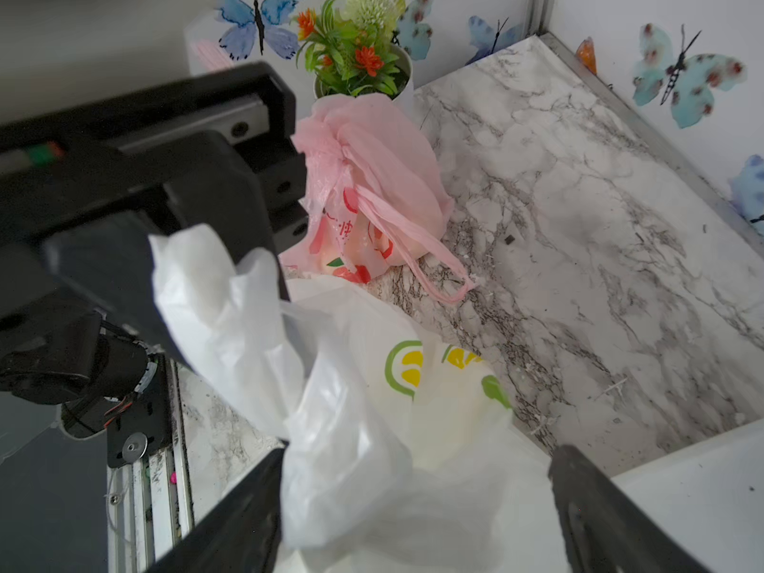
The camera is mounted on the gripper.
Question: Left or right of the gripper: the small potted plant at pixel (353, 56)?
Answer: Left

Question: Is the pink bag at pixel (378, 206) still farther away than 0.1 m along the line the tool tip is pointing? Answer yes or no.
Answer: Yes

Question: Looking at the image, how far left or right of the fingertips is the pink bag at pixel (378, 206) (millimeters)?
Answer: 38 mm to the left

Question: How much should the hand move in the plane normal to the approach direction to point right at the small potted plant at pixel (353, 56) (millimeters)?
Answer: 70 mm to the left, 139 mm up

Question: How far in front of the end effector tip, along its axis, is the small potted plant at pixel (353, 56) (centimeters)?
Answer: 35.2 cm

